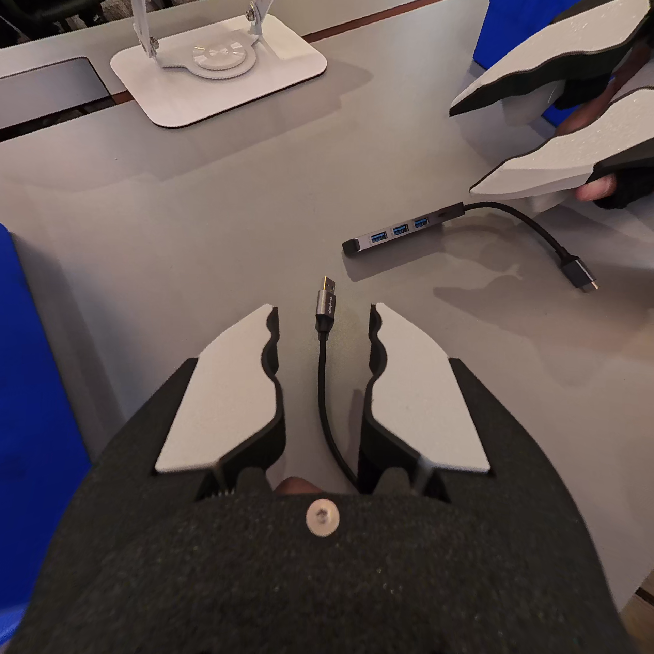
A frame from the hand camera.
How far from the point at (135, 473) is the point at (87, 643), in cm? Roughly 2.7 cm.
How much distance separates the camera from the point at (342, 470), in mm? The point at (342, 470) sits about 173 mm away.
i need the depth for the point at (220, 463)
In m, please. Roughly 0.061 m.
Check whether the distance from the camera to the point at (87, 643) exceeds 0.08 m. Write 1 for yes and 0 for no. 0
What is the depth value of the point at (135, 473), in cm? Approximately 5.9 cm.
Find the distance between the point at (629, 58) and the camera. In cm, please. I'd say 16.1 cm.
